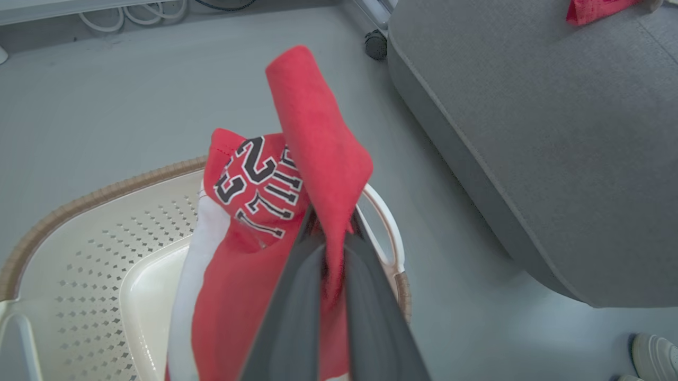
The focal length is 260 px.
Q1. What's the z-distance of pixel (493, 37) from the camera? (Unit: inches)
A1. Somewhere near 12.4 inches.

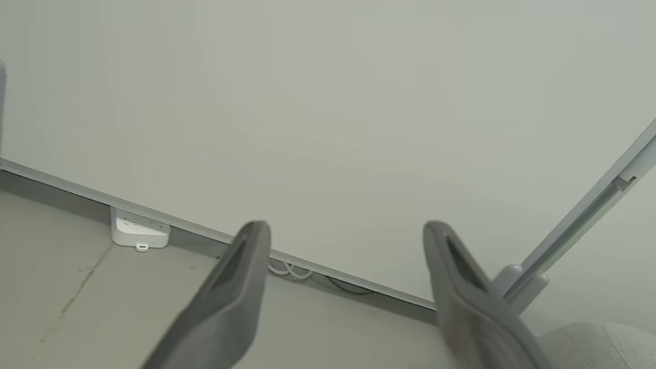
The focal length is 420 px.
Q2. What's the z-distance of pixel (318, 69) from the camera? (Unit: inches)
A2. Somewhere near 24.4 inches.

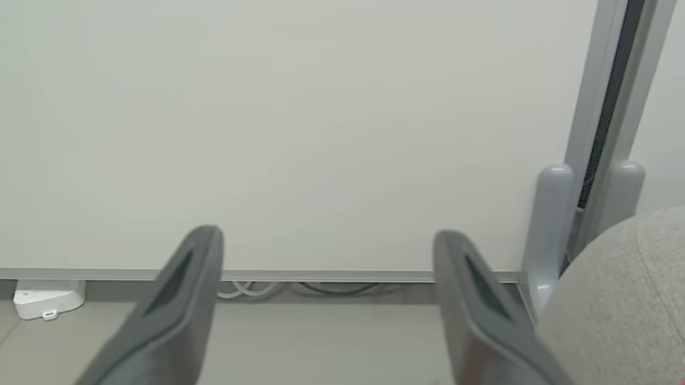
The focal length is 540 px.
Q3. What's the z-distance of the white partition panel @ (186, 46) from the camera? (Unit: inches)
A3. Somewhere near 22.6 inches.

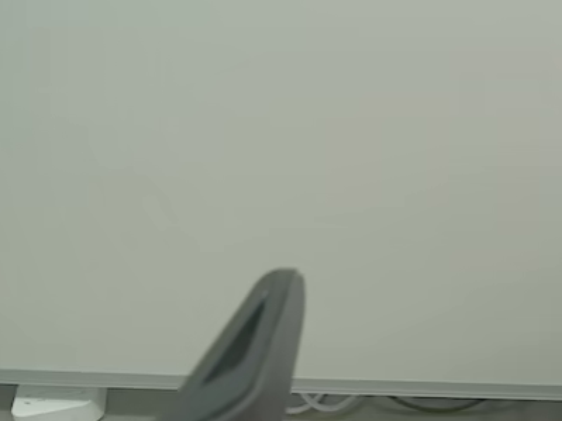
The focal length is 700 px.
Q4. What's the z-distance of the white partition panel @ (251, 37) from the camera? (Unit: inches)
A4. Somewhere near 22.9 inches.

